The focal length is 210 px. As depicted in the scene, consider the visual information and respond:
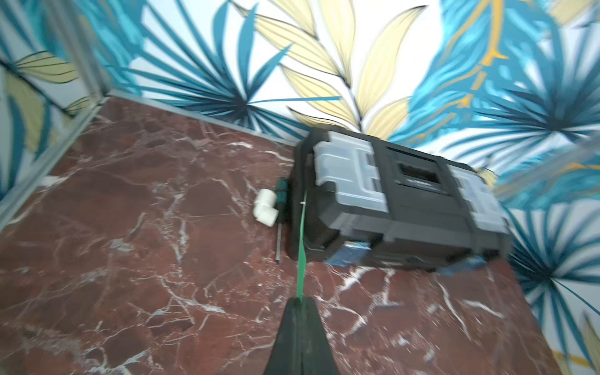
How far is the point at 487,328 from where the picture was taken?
1.610ft

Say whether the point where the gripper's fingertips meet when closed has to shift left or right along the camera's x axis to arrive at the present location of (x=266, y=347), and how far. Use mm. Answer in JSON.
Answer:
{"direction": "left", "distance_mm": 52}

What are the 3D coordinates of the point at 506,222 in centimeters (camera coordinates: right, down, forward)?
(40.0, 6.5, 40.4)

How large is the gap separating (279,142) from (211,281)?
34.1cm

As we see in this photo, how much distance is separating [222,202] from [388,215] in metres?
0.31

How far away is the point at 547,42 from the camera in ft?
1.31

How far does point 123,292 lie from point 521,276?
1.03 m

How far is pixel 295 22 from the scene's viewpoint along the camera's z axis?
0.38 meters

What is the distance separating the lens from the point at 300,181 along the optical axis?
36.2cm

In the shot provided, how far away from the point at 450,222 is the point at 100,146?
638 mm

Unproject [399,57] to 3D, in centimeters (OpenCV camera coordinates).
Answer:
(20.4, -24.5, 42.6)

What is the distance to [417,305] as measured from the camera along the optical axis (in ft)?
1.50

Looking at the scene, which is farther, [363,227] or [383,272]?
[383,272]

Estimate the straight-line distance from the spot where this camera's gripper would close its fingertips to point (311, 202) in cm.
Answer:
21.4

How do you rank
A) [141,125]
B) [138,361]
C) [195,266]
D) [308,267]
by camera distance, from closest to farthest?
[138,361] → [195,266] → [308,267] → [141,125]

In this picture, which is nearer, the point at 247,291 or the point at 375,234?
the point at 375,234

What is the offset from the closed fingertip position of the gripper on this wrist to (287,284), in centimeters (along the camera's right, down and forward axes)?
(-2.1, 11.8, 29.0)

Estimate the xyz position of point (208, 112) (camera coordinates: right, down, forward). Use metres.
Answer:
(-0.230, -0.176, 0.530)

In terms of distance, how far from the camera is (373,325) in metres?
0.40

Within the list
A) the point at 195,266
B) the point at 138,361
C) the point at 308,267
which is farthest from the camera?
the point at 308,267

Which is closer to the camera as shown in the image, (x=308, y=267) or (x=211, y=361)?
(x=211, y=361)

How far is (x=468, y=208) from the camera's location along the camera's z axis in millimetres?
384

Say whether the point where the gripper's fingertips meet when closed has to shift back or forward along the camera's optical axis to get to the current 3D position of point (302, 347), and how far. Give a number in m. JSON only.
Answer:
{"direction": "back", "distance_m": 0.029}

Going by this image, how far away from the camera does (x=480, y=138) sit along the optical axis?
0.59 m

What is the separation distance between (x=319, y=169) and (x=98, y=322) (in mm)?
355

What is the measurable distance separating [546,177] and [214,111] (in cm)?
99.5

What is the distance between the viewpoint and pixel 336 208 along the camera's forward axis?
0.28 m
